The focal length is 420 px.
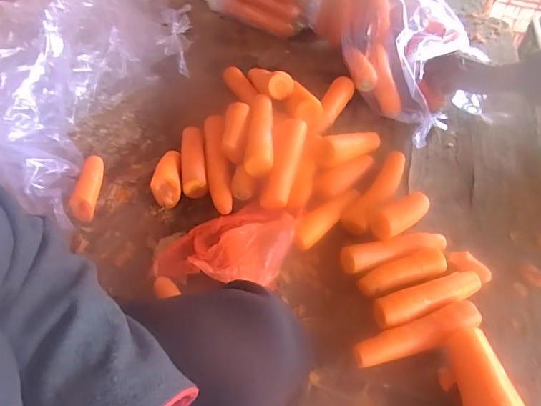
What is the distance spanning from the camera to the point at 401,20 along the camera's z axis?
0.741m

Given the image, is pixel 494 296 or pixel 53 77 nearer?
pixel 494 296

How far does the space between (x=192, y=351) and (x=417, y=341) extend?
0.261 m

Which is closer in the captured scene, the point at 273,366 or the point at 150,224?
the point at 273,366

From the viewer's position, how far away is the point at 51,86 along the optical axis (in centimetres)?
65.8

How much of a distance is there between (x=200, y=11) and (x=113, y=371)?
1.067 meters

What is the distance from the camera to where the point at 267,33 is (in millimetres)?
1040

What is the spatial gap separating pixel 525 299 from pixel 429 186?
0.223 meters

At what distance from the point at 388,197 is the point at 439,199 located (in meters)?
0.124

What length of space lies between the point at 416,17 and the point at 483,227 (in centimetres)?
41.2

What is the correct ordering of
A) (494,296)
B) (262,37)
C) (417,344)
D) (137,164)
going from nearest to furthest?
(417,344) < (494,296) < (137,164) < (262,37)

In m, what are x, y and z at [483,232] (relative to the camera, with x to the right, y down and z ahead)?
(0.327, 0.046, 0.640)

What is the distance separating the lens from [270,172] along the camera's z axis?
0.617m

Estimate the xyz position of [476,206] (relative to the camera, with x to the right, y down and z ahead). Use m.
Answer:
(0.333, 0.006, 0.672)

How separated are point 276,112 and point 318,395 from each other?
45.5 centimetres

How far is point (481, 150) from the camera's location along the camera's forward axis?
2.448 ft

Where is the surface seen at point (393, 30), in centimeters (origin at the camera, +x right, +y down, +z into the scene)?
(21.9, -30.8, 74.3)

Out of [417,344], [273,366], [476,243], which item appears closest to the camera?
[273,366]

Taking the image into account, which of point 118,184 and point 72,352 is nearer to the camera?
point 72,352

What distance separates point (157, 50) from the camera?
843 millimetres

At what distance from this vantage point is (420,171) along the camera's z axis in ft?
2.334

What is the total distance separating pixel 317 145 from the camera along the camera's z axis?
0.655m

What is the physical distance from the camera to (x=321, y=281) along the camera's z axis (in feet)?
1.849
